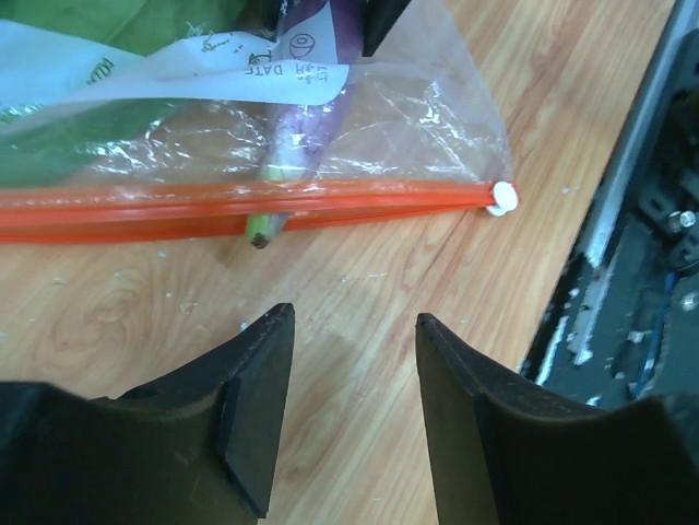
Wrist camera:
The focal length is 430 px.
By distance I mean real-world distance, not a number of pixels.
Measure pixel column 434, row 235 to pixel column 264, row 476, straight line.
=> 0.140 metres
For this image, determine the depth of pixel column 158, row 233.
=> 0.165 metres
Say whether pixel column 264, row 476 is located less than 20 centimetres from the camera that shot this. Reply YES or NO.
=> YES
